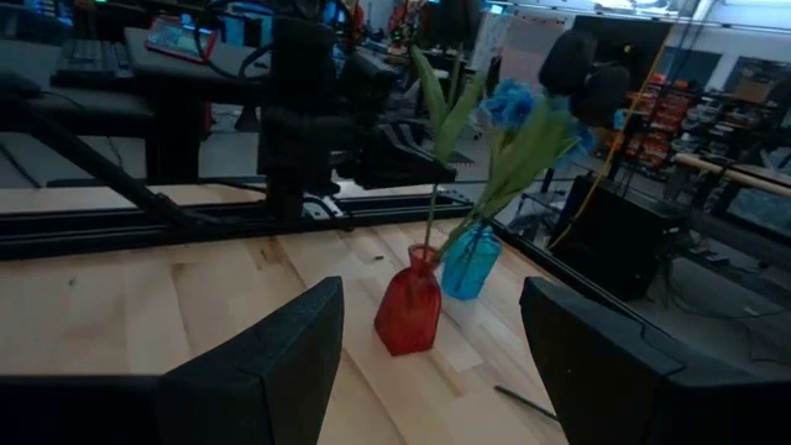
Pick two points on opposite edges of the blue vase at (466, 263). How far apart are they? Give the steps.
Physical span ≈ 10.3 cm
Edge pixels: (450, 296), (487, 226)
Span in pixels = √((487 - 450)² + (296 - 226)²) = 79 px
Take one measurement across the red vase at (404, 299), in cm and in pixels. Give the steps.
Physical span ≈ 5.6 cm
Edge pixels: (384, 295), (439, 306)
Span in pixels = √((439 - 384)² + (306 - 295)²) = 56 px
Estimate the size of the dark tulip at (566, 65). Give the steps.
Physical span ≈ 5.4 cm
Edge pixels: (554, 94), (581, 32)
Span in pixels = √((581 - 554)² + (94 - 32)²) = 68 px
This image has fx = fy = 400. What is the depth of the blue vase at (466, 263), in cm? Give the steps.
Distance from the camera = focal length × physical span / span in pixels = 400 × 10.3 / 79 = 52.2 cm
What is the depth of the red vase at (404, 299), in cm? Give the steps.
Distance from the camera = focal length × physical span / span in pixels = 400 × 5.6 / 56 = 40.0 cm
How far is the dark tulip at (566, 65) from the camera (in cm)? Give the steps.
Distance from the camera = focal length × physical span / span in pixels = 400 × 5.4 / 68 = 31.8 cm
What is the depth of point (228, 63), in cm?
87.7
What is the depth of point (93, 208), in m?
0.505
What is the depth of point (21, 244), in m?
0.415
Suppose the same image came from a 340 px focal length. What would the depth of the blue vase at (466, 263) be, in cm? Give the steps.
Distance from the camera = focal length × physical span / span in pixels = 340 × 10.3 / 79 = 44.3 cm
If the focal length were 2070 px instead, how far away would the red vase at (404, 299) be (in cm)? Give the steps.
Distance from the camera = focal length × physical span / span in pixels = 2070 × 5.6 / 56 = 207.0 cm
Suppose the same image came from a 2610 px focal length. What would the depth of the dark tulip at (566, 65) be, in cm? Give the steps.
Distance from the camera = focal length × physical span / span in pixels = 2610 × 5.4 / 68 = 207.3 cm
